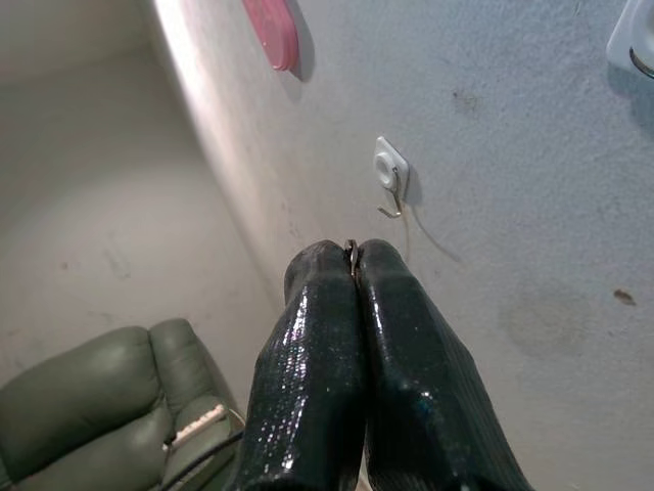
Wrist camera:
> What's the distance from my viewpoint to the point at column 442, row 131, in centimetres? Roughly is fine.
26 centimetres, roughly.
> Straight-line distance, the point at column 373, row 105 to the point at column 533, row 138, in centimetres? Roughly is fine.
About 17 centimetres, straight-line.
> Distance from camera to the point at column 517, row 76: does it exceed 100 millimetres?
Yes.
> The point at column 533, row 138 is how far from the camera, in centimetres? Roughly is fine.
It's about 20 centimetres away.
